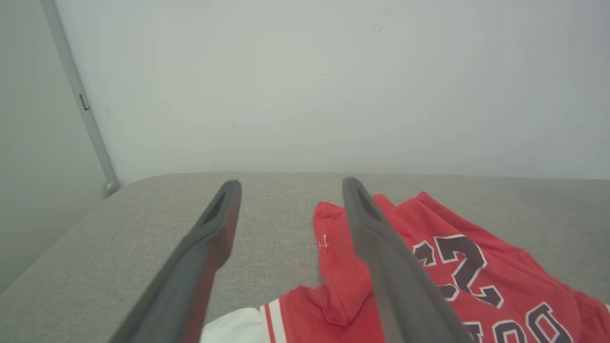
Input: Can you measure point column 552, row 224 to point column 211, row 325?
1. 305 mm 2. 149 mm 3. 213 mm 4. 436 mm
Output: 4
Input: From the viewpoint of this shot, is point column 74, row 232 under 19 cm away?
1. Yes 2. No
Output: 2
